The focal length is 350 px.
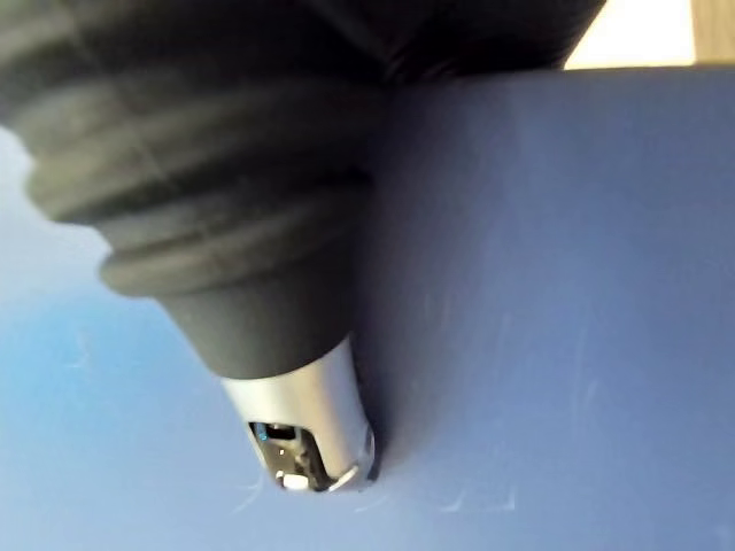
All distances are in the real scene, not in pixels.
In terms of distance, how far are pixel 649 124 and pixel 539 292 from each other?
4.2 cm

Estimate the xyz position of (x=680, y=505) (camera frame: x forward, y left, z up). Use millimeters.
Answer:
(77, -75, -50)

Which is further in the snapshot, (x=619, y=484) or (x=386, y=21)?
(x=619, y=484)

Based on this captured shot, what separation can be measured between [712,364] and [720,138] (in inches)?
1.90

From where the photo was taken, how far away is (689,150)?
7.1cm

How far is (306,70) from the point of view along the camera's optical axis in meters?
0.052

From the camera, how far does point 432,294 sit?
84 millimetres

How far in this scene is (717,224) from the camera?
0.071 m

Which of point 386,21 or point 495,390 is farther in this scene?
point 495,390

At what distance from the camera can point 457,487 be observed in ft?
0.284

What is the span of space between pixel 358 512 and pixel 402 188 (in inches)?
3.32

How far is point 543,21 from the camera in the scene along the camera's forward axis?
0.085m

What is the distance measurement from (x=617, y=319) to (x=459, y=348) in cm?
3.5

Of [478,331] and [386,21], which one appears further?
[478,331]

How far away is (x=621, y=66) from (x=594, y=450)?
0.284ft

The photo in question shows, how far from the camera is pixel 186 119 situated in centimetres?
4.8

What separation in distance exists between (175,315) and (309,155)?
0.130 feet

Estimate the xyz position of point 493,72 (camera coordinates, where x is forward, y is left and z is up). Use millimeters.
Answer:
(79, -31, 50)

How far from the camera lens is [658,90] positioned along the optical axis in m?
0.071

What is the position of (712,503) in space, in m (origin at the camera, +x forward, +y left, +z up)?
(0.074, -0.080, -0.048)

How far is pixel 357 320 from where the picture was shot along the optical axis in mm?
87
